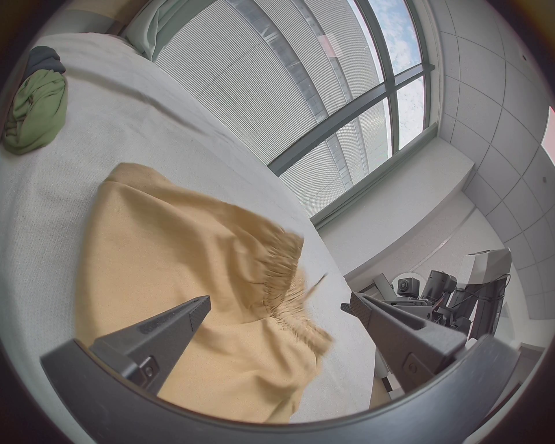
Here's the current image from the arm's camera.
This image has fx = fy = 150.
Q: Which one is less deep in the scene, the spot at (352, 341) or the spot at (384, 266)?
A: spot at (352, 341)
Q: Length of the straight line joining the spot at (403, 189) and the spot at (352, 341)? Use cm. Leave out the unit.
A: 207.7
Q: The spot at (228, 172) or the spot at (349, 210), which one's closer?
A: spot at (228, 172)
